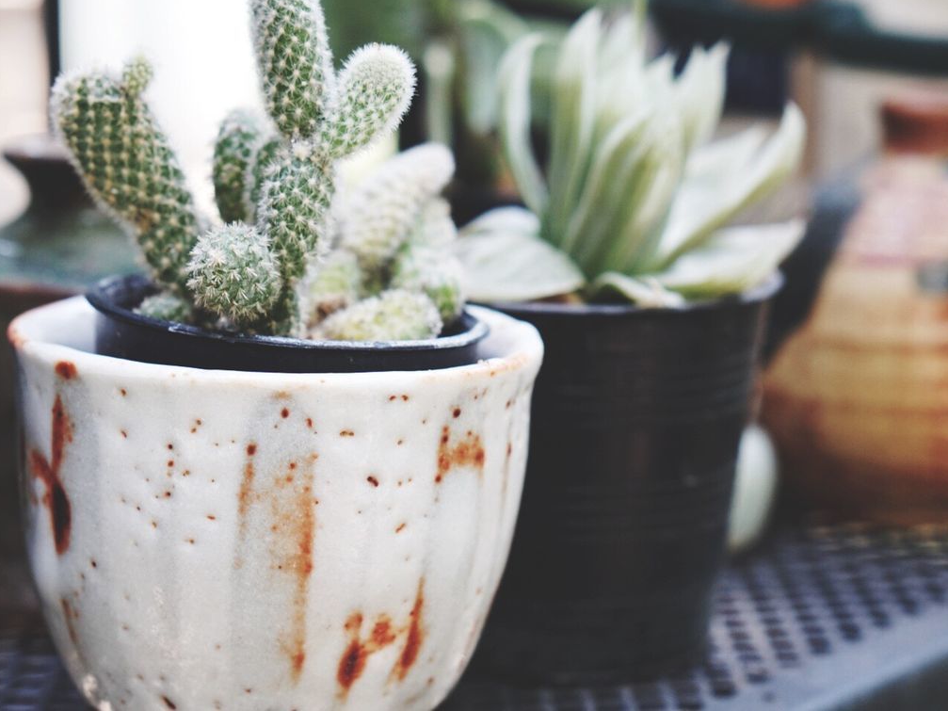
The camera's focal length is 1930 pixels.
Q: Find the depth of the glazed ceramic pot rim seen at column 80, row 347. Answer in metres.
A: ~0.401 m.
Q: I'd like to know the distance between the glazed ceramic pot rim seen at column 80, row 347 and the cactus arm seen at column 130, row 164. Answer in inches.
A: ~1.7 in.
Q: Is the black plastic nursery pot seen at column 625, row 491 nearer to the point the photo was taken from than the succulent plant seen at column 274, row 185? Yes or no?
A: No.
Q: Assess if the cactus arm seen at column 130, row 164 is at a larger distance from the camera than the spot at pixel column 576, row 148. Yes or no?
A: No.
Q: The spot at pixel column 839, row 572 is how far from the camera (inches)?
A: ~20.9 in.
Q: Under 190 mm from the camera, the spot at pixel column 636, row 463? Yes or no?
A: No.
